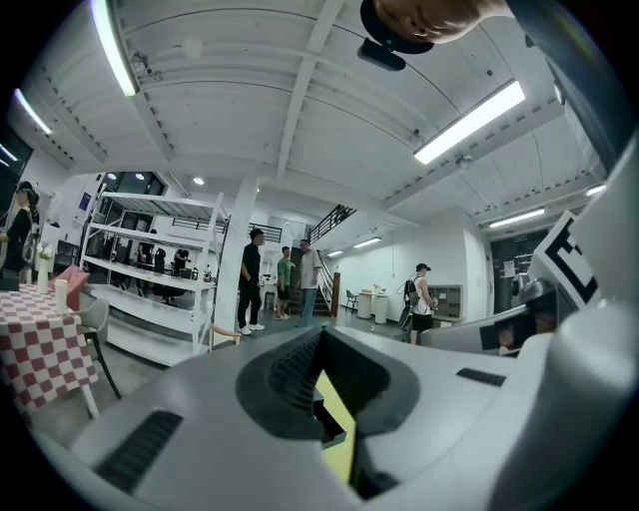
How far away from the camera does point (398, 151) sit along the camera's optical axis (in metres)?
1.543

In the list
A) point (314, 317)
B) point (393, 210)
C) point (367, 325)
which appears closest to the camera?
point (393, 210)

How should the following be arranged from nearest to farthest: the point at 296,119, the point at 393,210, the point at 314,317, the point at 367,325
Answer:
the point at 296,119 → the point at 393,210 → the point at 367,325 → the point at 314,317

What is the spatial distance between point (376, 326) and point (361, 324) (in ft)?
1.157

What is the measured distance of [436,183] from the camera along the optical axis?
5.559ft

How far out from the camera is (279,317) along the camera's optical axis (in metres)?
3.059

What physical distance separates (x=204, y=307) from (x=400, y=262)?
189.72 inches

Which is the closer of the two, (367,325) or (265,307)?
(367,325)

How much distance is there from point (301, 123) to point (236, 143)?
952 mm

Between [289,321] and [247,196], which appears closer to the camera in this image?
[247,196]

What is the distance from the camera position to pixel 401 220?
286.6 cm

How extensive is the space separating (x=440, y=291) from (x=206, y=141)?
4643mm

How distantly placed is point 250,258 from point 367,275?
12.188ft

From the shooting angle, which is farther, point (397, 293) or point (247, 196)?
point (397, 293)

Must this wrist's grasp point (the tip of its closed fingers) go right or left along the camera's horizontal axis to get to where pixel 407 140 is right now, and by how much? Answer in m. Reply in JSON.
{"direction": "right", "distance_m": 1.008}

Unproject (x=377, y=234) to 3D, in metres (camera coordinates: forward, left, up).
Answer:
(4.448, -1.778, 0.637)

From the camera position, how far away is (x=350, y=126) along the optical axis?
1.338 meters

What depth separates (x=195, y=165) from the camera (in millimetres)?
1673

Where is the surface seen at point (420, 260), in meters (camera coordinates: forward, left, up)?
(3.062, -2.289, -0.144)

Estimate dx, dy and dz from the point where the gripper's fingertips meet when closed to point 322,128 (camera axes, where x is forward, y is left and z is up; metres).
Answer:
(1.293, -0.025, 1.476)

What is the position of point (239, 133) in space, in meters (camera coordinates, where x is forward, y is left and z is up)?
(1.450, 1.011, 1.523)

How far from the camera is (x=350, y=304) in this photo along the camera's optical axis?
5.396 metres

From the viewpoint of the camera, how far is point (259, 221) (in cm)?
689.4

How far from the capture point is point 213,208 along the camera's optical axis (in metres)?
1.320

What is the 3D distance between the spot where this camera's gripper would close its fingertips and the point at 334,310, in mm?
4218

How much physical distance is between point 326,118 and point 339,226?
2973 millimetres

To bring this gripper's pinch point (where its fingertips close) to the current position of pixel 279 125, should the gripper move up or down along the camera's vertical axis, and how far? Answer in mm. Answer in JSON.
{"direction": "up", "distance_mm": 1538}
